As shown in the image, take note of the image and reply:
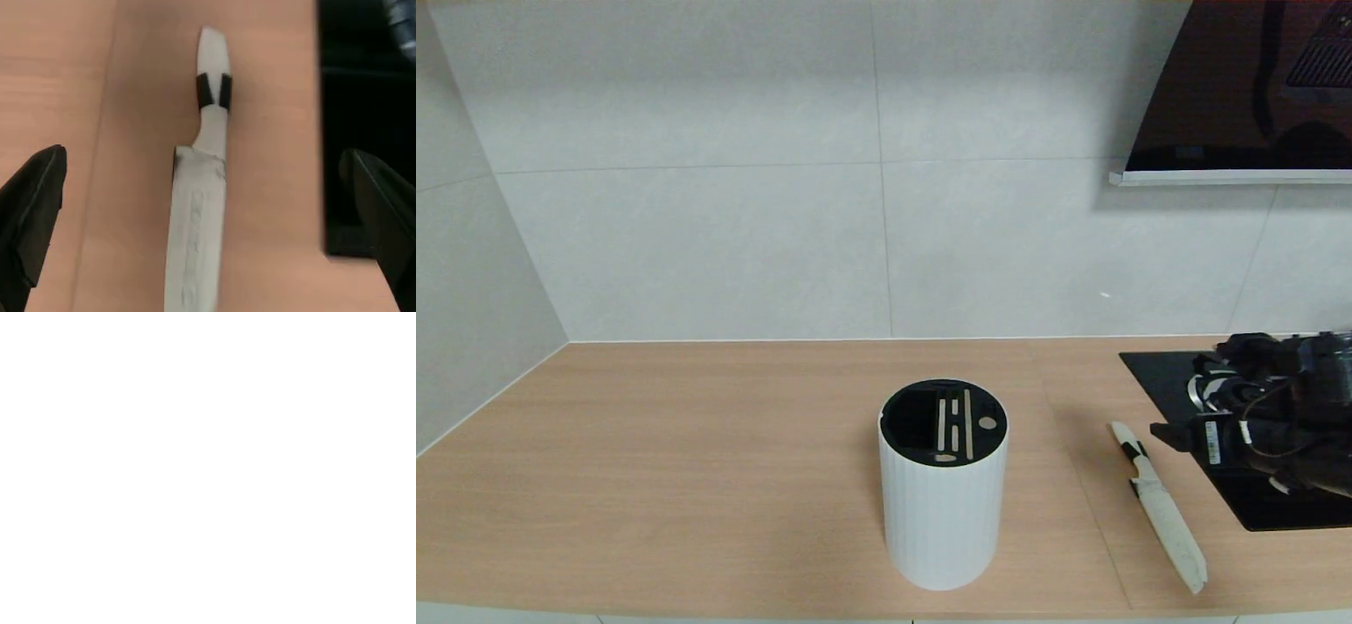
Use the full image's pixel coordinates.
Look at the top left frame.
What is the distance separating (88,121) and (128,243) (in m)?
0.118

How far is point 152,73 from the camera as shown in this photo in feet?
1.158

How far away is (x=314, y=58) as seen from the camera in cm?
37.4

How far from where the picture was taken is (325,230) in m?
0.316

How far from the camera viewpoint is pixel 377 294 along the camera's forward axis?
0.303 m

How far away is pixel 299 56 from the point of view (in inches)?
14.70

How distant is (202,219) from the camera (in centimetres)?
29.8

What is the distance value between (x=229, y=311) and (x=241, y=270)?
0.109 ft

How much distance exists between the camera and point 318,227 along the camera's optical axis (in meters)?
0.317

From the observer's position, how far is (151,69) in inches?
13.97

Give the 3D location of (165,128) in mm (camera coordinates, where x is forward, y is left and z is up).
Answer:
(335, 41, 26)

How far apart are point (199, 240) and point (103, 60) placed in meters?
0.198

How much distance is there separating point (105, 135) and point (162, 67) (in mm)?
89

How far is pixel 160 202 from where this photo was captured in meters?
0.311

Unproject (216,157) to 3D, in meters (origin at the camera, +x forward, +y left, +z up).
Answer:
(0.319, -0.006, -0.001)

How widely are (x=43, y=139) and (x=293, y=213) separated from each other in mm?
232

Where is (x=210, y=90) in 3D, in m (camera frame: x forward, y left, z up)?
(0.333, -0.001, 0.060)

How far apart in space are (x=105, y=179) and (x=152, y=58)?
130 mm
